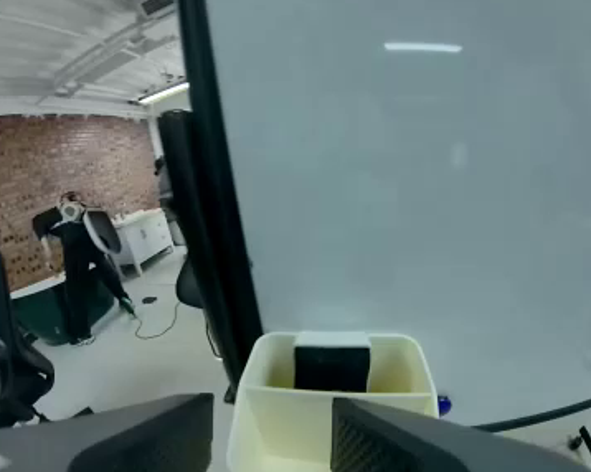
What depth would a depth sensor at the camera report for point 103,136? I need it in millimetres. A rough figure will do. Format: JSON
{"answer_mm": 3370}
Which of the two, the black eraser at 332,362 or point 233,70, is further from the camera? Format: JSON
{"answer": "black eraser at 332,362"}
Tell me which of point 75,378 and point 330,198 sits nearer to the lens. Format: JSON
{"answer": "point 330,198"}
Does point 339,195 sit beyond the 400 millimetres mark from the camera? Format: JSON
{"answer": false}
